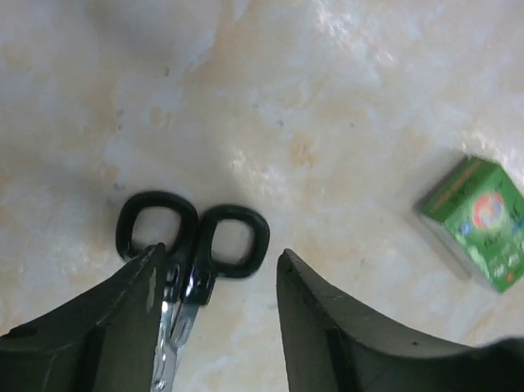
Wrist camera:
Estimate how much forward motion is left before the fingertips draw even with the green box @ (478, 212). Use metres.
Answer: Roughly 0.026 metres.
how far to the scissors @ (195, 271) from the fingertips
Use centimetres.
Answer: Roughly 2.5 centimetres.
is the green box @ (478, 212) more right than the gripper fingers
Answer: Yes.
